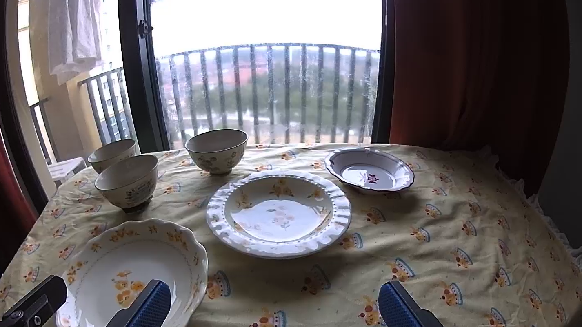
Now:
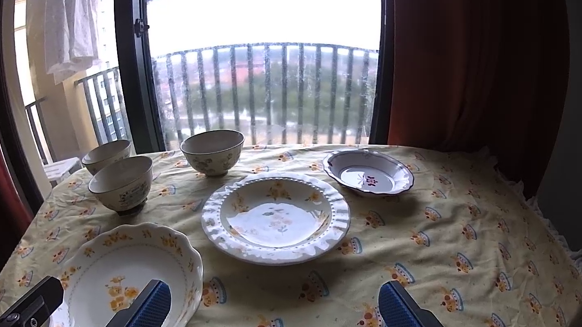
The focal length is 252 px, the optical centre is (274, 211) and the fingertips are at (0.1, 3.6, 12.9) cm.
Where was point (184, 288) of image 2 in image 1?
[189, 281]
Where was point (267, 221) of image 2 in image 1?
[270, 217]
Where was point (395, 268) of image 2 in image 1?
[396, 263]
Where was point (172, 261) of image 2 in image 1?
[178, 256]
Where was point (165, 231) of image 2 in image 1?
[171, 227]
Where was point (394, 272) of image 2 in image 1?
[394, 267]
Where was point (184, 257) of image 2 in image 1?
[189, 251]
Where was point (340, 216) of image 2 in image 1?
[341, 212]
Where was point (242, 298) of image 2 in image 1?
[246, 291]
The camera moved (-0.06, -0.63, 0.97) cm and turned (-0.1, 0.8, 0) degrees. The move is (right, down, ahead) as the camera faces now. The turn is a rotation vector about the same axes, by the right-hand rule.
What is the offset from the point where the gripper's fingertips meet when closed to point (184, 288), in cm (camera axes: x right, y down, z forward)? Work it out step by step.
Same point in image 1: (189, 281)
Lens distortion: small
Without the rotation = (189, 281) rotated by (0.1, -0.8, 0) degrees = (185, 281)
Parallax in y = 281 - 288 = -7 px, too small to triangulate
Depth ≈ 26.4 cm
Right of the camera ≈ -10.2 cm
Down from the camera ≈ 8.8 cm
Offset = (right, down, depth) - fingertips = (-10.2, 8.8, 26.4) - (0.1, 3.6, 12.9) = (-10.3, 5.2, 13.5) cm
If I closed now, would that point be between the fingertips? no
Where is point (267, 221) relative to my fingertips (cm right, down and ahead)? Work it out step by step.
Same point in image 1: (270, 217)
Lens distortion: small
Without the rotation = (270, 217) rotated by (0.1, -0.8, 0) degrees = (266, 217)
Parallax in y = 217 - 221 = -4 px, too small to triangulate
Depth ≈ 37.4 cm
Right of the camera = (x - centre x) × depth / focal length = (267 - 274) × 37.4 / 252 = -1.0 cm
Down from the camera = (y - centre y) × depth / focal length = (221 - 211) × 37.4 / 252 = 1.5 cm
Offset = (right, down, depth) - fingertips = (-1.0, 1.5, 37.4) - (0.1, 3.6, 12.9) = (-1.1, -2.1, 24.5) cm
If I closed now, would that point be between the fingertips? no
